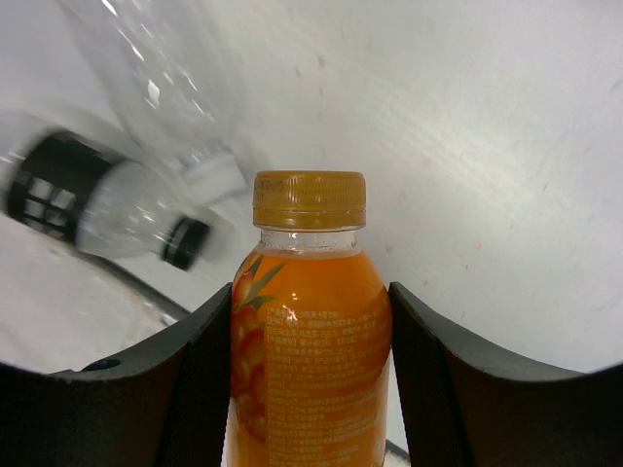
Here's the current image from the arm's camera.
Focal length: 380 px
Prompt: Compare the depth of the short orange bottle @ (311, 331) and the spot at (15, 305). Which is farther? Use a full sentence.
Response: Between the short orange bottle @ (311, 331) and the spot at (15, 305), the greater distance from the camera belongs to the spot at (15, 305).

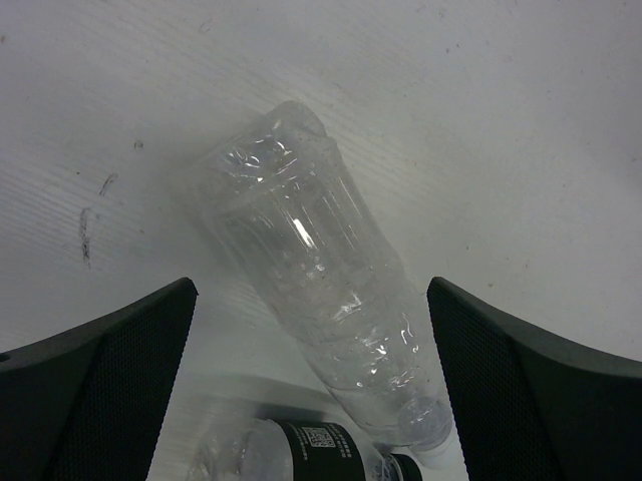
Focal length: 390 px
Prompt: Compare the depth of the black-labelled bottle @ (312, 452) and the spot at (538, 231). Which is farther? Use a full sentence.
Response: Between the black-labelled bottle @ (312, 452) and the spot at (538, 231), the greater distance from the camera belongs to the spot at (538, 231).

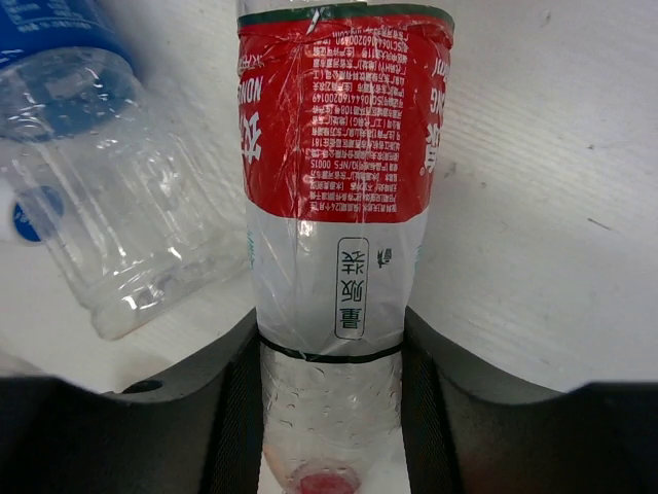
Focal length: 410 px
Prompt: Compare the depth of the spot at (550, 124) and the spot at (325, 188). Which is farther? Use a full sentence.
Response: Between the spot at (550, 124) and the spot at (325, 188), the greater distance from the camera belongs to the spot at (550, 124).

